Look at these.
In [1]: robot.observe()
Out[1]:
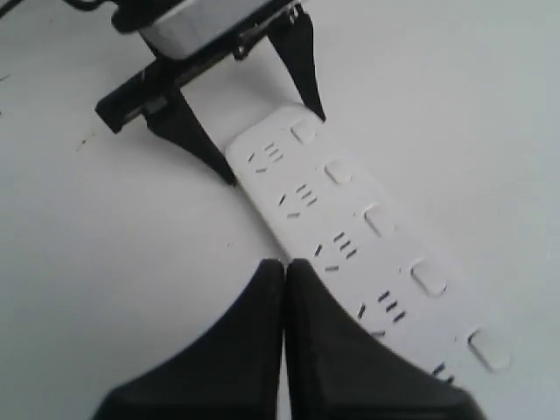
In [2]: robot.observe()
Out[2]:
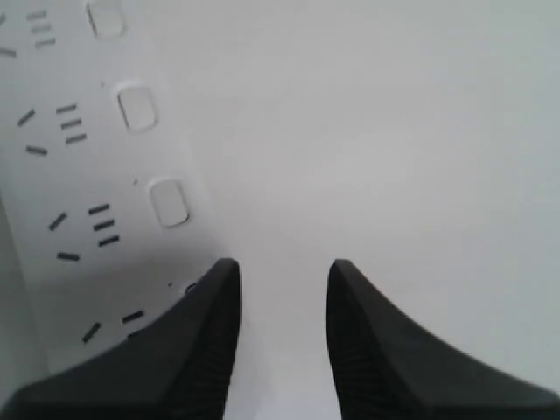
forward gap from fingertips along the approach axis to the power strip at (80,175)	5.7 centimetres
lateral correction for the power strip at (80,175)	7.7 centimetres to the left
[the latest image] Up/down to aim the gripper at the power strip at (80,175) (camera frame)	Up
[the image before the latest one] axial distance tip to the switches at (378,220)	13.2 centimetres
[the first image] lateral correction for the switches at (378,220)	Right
